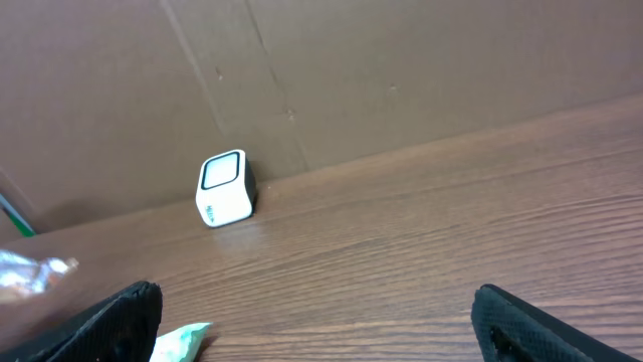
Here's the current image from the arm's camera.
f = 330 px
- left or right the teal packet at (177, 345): left
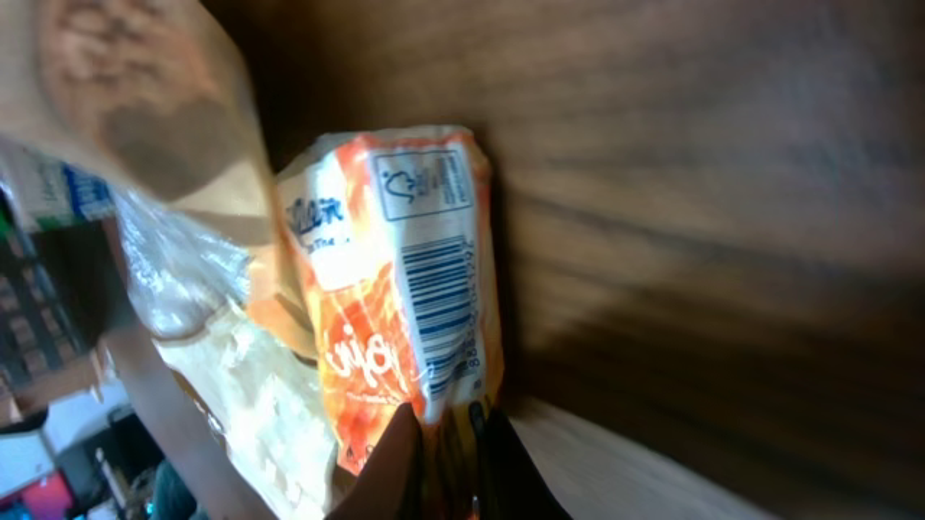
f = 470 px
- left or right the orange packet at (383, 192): left
